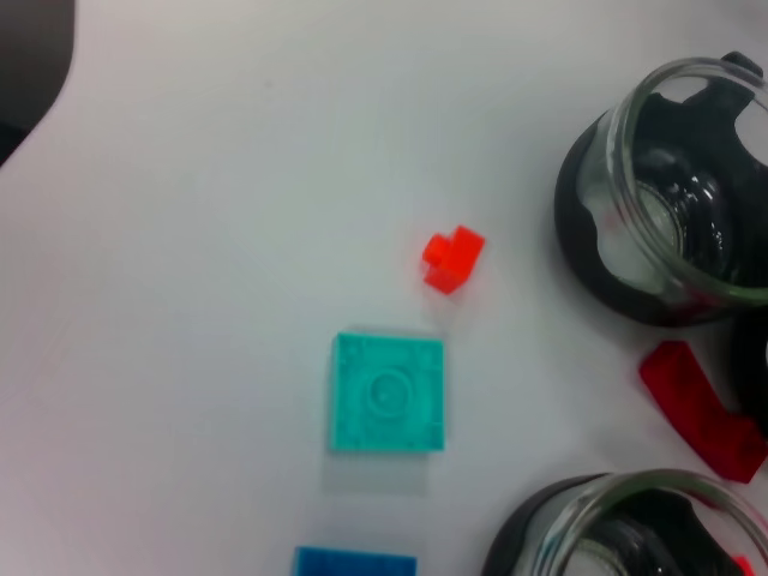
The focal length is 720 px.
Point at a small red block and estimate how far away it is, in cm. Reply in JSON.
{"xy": [451, 257], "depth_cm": 21.8}
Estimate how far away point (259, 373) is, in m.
0.205
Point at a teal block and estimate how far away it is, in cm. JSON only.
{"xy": [388, 393], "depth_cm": 20.8}
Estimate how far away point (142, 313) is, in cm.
20.1
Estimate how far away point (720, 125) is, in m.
0.234
